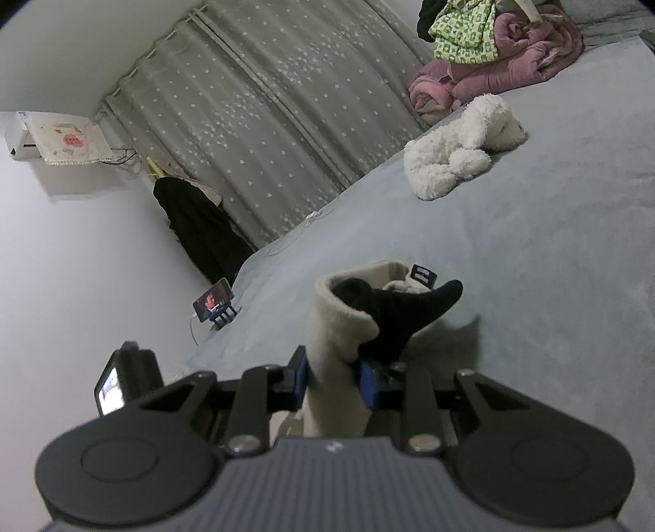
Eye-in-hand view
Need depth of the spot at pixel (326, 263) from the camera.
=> The depth is 67.3 cm.
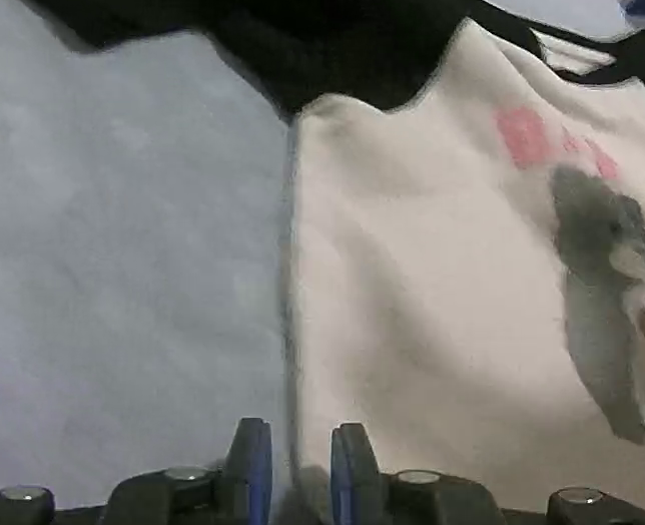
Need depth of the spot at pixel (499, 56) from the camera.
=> The depth is 32.0 cm.
